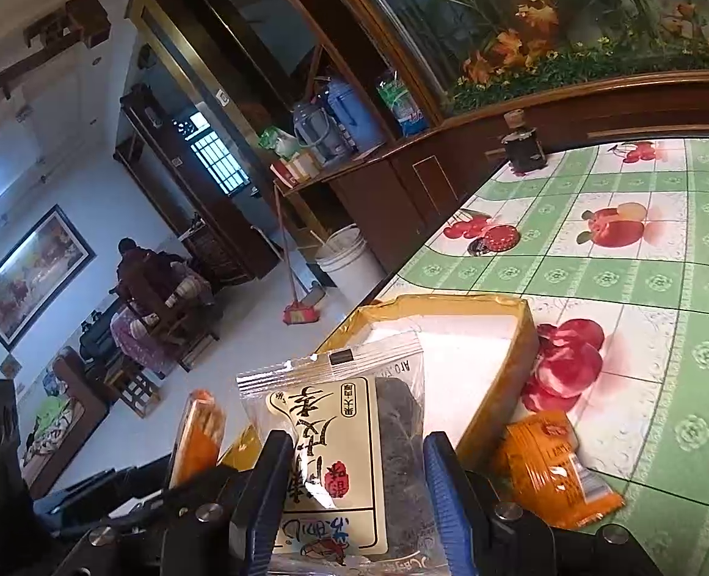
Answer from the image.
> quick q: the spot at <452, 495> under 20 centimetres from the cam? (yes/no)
Yes.
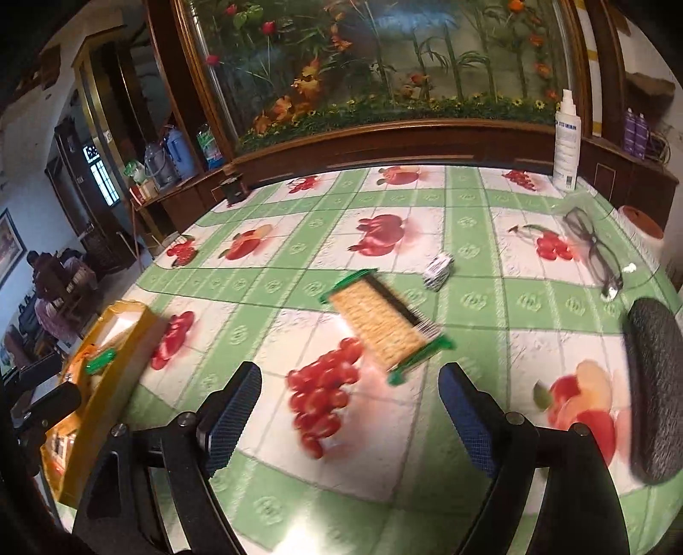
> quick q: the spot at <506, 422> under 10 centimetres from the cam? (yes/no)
Yes.
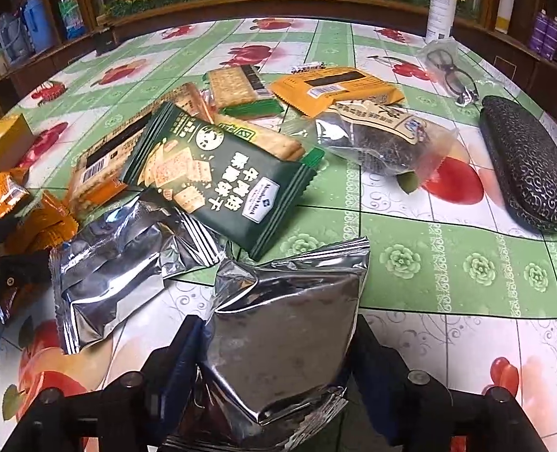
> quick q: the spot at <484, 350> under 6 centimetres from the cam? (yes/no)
No.
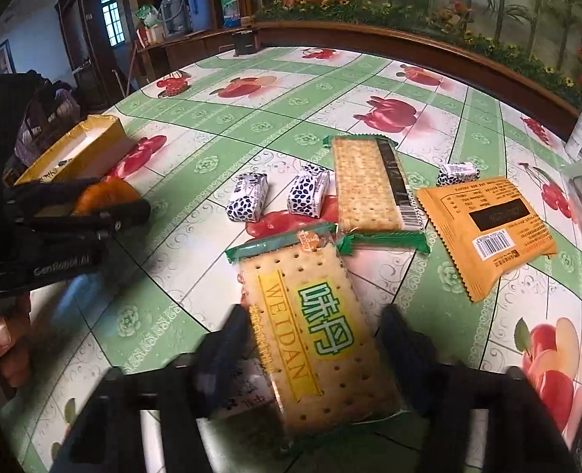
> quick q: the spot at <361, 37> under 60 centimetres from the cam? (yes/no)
No.
